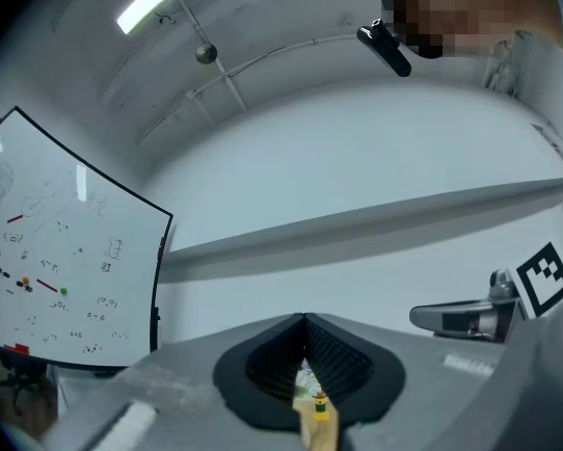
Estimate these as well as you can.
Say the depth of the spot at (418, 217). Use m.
0.547 metres
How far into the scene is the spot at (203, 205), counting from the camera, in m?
0.907 metres
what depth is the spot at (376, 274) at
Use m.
0.533 metres
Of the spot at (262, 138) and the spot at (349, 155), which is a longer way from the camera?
the spot at (262, 138)
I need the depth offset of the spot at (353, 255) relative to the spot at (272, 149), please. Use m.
-0.296 metres
